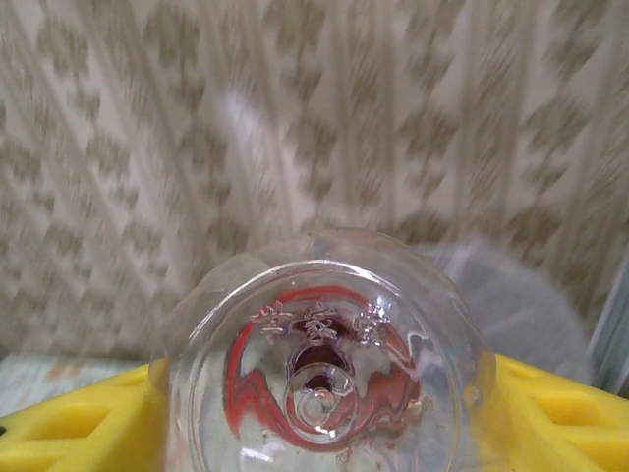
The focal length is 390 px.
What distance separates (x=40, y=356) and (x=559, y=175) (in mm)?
1000

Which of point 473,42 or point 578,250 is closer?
point 473,42

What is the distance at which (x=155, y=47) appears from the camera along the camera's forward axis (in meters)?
0.44

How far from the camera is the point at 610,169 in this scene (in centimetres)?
45.0

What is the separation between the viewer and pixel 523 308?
446 mm

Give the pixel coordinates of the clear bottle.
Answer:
(320, 330)

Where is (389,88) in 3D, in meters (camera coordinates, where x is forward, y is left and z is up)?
(0.432, -0.082, 0.167)

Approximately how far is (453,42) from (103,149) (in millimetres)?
459

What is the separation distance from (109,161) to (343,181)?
12.82 inches

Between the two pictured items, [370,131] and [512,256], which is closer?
[370,131]

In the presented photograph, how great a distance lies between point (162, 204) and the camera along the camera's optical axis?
0.56 m

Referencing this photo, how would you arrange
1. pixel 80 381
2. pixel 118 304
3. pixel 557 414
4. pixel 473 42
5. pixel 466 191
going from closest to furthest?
1. pixel 557 414
2. pixel 473 42
3. pixel 466 191
4. pixel 118 304
5. pixel 80 381

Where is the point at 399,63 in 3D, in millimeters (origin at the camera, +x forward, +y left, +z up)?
(417, -90, 188)

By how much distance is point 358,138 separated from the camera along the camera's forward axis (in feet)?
1.54

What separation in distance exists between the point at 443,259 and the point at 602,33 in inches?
11.44

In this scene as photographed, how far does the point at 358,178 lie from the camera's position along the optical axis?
19.59 inches

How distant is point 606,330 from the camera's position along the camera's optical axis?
56.6cm

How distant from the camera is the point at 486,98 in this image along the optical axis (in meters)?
0.42
